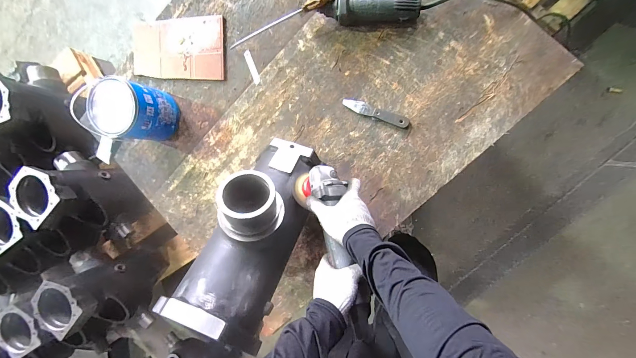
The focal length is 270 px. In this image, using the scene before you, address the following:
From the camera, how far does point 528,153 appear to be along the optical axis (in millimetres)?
1175

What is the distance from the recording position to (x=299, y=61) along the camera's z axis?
0.765 metres

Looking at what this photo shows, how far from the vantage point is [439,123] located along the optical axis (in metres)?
0.716

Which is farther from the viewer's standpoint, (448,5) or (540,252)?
(540,252)

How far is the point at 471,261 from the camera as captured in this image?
1.196 meters

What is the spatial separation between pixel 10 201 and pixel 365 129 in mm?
1211

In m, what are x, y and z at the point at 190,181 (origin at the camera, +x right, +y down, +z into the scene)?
(-0.394, 0.008, 0.848)

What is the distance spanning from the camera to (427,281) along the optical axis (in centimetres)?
35.1

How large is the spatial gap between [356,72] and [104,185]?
3.487ft

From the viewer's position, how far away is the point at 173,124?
2.649ft

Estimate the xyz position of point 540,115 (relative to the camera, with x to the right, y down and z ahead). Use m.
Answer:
(0.933, -0.264, 1.147)

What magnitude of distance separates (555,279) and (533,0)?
1.108 meters

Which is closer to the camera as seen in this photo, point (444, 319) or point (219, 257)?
point (444, 319)

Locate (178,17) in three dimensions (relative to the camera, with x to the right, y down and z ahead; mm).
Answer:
(-411, -475, 806)

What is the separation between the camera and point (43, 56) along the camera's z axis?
4.826 ft

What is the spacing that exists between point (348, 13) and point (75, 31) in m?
1.566

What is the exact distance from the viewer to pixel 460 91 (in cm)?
70.7

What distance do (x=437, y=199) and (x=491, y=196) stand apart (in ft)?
0.721

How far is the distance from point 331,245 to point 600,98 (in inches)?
54.73

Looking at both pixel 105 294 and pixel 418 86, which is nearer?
pixel 418 86

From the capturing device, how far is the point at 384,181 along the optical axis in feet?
2.448

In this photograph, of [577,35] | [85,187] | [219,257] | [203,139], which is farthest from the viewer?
[577,35]

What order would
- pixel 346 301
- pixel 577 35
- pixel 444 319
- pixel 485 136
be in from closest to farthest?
pixel 444 319, pixel 346 301, pixel 485 136, pixel 577 35
